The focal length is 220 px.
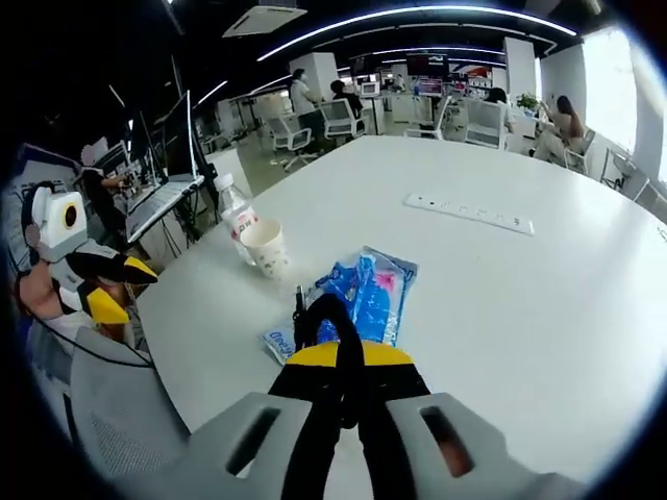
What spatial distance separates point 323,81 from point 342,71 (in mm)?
492

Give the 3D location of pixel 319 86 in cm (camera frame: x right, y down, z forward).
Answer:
(-48.6, -313.1, 357.7)

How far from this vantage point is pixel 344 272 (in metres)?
0.301

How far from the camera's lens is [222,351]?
257mm

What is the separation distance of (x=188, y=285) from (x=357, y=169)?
1.912ft

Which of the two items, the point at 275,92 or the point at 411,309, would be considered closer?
the point at 411,309

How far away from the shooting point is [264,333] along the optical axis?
253mm

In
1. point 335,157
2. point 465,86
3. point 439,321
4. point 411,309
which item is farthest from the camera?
point 465,86

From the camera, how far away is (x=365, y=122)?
292.3 cm

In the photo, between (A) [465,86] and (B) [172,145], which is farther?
(A) [465,86]

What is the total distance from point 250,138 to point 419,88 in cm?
386.7

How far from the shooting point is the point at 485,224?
1.208 feet

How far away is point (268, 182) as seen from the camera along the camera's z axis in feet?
9.342

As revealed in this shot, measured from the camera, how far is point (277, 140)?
2997 mm

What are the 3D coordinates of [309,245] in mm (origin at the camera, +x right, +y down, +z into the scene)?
(-66, 3, 415)

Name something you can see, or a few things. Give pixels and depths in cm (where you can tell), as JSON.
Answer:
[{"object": "power strip", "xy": [468, 215], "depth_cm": 40.0}, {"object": "blue packet", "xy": [363, 283], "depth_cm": 26.2}, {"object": "cable", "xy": [326, 317]}]

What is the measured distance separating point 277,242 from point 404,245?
0.209 meters

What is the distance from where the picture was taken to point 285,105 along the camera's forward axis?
13.476 feet
